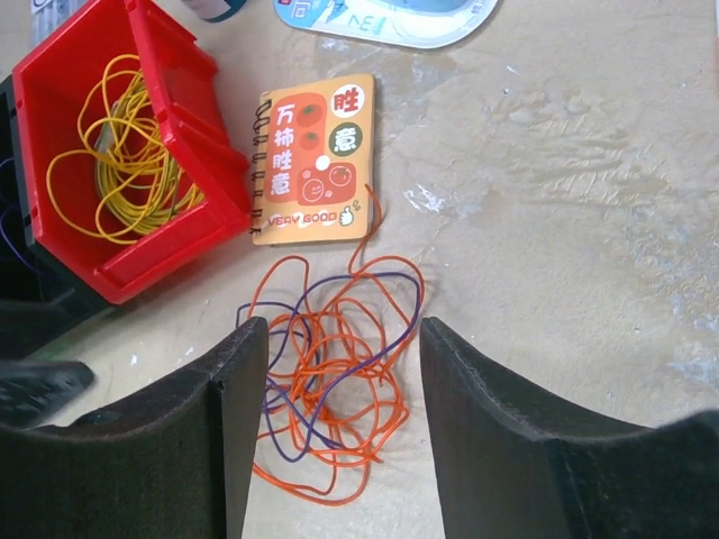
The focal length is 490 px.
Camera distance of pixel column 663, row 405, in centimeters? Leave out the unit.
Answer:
21.4
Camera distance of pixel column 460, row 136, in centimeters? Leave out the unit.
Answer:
27.5
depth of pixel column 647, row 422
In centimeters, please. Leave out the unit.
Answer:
21.5
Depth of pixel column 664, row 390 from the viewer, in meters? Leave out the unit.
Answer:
0.214
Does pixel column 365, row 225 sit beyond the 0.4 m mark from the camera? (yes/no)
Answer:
No
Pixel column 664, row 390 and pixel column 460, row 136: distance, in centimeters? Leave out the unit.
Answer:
16.1
